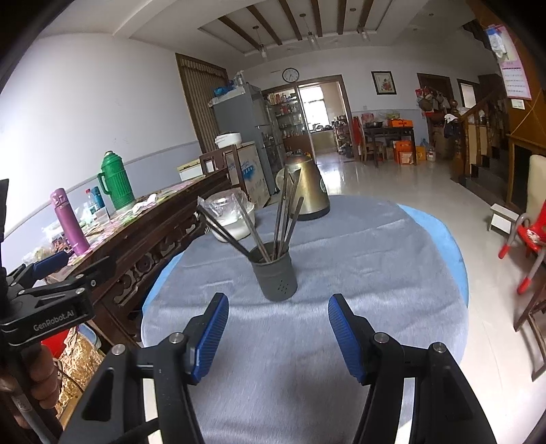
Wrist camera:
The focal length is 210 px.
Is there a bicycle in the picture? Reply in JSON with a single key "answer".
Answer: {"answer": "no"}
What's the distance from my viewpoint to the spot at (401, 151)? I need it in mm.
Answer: about 3246 millimetres
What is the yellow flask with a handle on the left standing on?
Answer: The flask with a handle on the left is green, not yellow, and it stands on the dark carved wooden furniture.
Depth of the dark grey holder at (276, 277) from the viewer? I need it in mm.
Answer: about 379 millimetres
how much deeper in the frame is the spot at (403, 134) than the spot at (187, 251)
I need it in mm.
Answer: about 2419 millimetres
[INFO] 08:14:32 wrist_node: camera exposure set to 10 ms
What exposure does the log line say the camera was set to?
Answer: The camera exposure was set to 10 ms.
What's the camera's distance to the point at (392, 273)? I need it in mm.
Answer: about 380 millimetres
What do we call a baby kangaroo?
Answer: A baby kangaroo is called a joey.
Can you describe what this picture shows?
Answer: A black gripper reaches over a grey-covered surface where a dark holder of long utensils stands, in a large room with carved wooden furniture on the left and a doorway at the back.
